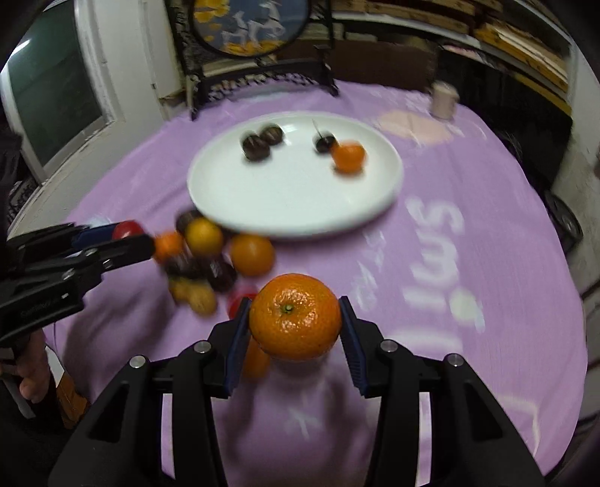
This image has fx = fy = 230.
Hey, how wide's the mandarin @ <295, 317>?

1.7 in, roughly.

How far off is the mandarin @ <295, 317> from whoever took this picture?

Roughly 3.7 in from the viewpoint.

